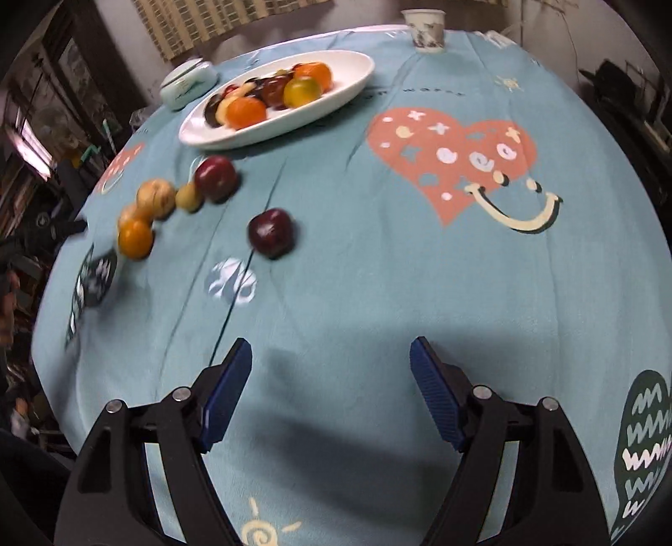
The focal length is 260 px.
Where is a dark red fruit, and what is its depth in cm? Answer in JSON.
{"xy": [269, 230], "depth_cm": 15.4}
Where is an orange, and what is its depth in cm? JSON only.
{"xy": [136, 237], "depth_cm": 18.8}
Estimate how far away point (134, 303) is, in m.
0.180
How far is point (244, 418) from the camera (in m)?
0.124
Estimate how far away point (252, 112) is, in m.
0.206
